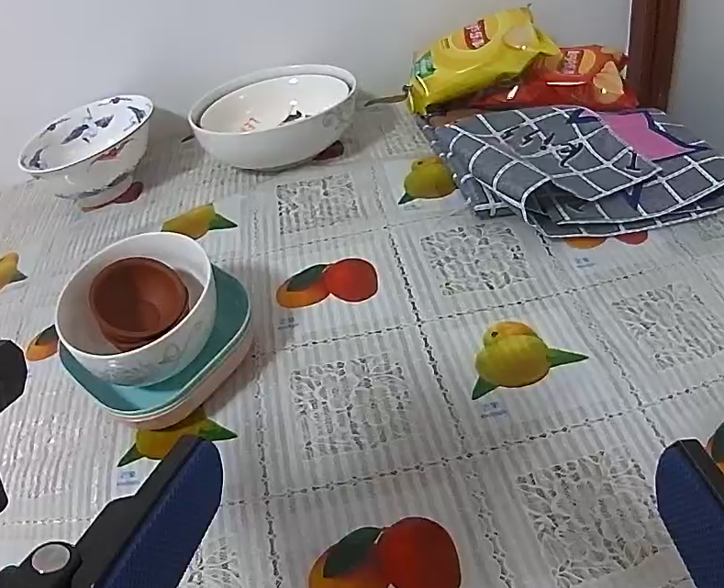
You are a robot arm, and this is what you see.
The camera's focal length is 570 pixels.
> Work out which of the spot at pixel 354,478 and the spot at pixel 363,196 is closer to the camera.
spot at pixel 354,478
> The spot at pixel 602,253 — depth in meters?
0.445
> I need to know: is the spot at pixel 345,105 over 0.3 m from the camera? Reply YES or NO.
YES
